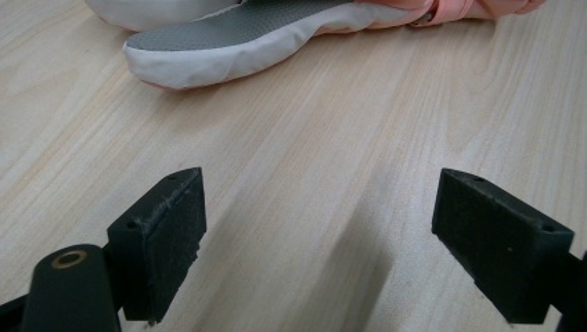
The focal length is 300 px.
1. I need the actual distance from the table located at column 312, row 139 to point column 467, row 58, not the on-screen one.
4.0 inches
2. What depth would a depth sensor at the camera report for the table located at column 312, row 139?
5.3 inches
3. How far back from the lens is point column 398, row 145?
5.4 inches
